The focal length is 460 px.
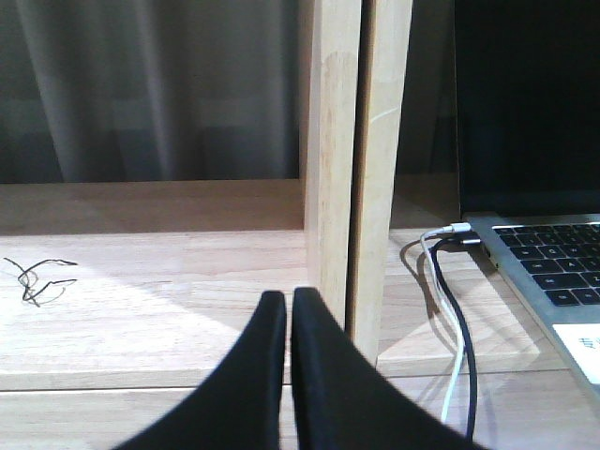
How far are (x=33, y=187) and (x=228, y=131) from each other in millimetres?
246

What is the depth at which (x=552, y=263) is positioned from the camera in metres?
0.386

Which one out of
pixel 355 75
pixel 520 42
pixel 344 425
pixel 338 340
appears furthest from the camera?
pixel 520 42

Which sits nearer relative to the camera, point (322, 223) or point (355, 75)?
point (355, 75)

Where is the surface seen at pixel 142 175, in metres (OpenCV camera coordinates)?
(-0.209, -0.041, 0.649)

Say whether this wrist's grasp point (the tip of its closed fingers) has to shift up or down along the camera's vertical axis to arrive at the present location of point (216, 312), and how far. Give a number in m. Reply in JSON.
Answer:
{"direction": "down", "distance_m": 0.051}

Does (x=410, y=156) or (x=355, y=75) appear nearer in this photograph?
(x=355, y=75)

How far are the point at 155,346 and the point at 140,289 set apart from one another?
0.071 meters

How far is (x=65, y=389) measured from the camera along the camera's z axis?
0.311 m

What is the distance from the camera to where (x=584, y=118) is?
1.501 ft

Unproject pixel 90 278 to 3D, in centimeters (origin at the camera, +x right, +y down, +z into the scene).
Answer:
(-16.9, 6.2, 39.3)

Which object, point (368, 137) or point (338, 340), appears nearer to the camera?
point (338, 340)

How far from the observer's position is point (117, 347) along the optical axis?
1.057 ft

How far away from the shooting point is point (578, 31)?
439 mm

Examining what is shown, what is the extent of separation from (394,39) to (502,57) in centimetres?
28.2

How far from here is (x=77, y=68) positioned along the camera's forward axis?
0.576 metres

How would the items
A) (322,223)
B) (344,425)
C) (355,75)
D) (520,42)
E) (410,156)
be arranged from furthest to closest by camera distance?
(410,156), (520,42), (322,223), (355,75), (344,425)

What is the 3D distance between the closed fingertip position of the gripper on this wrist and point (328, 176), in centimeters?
13.4

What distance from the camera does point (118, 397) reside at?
0.314 m

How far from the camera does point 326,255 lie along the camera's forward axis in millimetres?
267

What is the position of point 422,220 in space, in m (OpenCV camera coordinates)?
(0.134, 0.016, 0.477)

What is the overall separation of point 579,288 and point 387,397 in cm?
35.6

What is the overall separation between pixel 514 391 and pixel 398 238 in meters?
0.165

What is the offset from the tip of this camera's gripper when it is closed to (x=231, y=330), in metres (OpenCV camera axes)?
(-0.044, 0.060, 0.215)

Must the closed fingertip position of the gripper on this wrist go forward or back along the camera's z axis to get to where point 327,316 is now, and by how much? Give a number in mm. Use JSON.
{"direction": "back", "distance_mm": 21}

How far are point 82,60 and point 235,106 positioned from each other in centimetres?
19.2

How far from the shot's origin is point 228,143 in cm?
63.2
